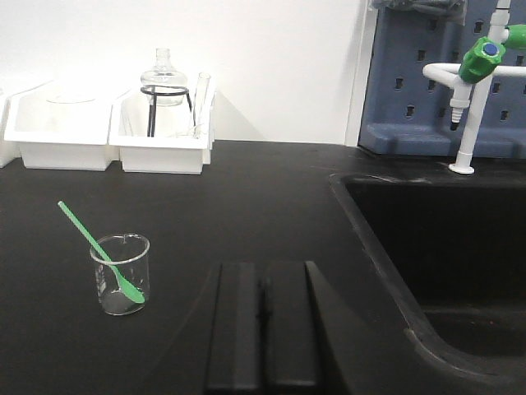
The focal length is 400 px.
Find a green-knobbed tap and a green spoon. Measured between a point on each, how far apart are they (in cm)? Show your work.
Green-knobbed tap: at (481, 58), depth ≈ 49.7 cm
Green spoon: at (99, 248), depth ≈ 36.4 cm
Gap across the image ≈ 46.2 cm
Depth gap = 49.7 − 36.4 = 13.3 cm
Total distance = √(gap across the image² + depth gap²) = √(46.2² + 13.3²) = 48.1 cm
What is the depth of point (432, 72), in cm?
63.8
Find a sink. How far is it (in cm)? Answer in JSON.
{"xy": [444, 248], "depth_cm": 75.9}
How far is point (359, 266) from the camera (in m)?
0.458
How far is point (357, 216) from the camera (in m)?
0.576
